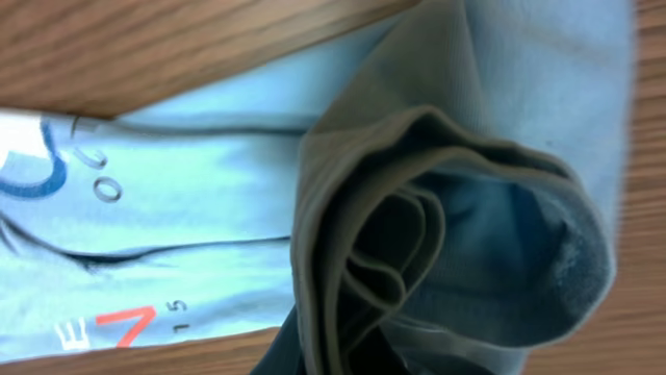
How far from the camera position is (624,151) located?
0.498ft

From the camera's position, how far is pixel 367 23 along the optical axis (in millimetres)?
139

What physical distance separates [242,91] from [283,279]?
0.390 ft

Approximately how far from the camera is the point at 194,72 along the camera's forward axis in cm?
15.8

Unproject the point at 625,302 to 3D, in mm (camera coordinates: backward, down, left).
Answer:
(-195, 68, -173)

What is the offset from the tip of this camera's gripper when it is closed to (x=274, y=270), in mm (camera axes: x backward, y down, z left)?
(-113, 17, 34)

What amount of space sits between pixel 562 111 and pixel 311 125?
110 mm

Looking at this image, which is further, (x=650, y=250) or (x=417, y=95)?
(x=650, y=250)

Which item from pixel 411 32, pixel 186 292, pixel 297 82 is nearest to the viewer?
pixel 411 32

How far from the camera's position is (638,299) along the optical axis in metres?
0.193

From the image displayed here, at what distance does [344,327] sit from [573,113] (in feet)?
0.458

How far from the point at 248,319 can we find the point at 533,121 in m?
0.215

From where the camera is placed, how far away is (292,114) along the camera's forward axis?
6.23 inches

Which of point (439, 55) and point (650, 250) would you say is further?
point (650, 250)

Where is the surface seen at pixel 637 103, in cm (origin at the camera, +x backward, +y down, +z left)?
(-14.2, -3.5, -13.0)

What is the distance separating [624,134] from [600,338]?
141 mm

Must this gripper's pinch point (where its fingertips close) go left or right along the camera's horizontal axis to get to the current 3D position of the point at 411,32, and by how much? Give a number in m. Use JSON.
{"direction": "right", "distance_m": 0.032}

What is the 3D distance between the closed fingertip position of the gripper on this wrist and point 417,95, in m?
0.088

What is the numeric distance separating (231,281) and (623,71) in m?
0.226

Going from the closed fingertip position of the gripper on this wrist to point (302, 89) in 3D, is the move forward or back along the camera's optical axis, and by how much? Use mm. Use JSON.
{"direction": "forward", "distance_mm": 59}

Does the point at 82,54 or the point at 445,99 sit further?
the point at 82,54

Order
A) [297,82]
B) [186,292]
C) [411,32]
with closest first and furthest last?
[411,32] < [297,82] < [186,292]

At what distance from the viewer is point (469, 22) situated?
0.130m

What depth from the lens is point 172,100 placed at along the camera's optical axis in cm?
16.5

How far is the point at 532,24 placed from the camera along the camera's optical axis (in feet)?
0.420

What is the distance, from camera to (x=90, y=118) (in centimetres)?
17.2

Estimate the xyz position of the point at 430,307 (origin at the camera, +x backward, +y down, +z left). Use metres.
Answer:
(-0.152, 0.055, -0.045)
